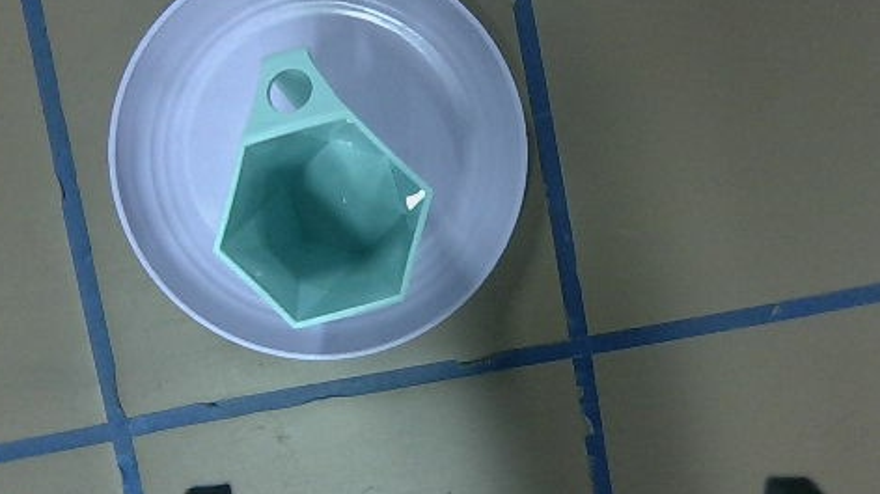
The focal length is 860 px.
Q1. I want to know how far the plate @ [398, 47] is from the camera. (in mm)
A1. Maybe 428 mm.

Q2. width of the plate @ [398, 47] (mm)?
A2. 197 mm

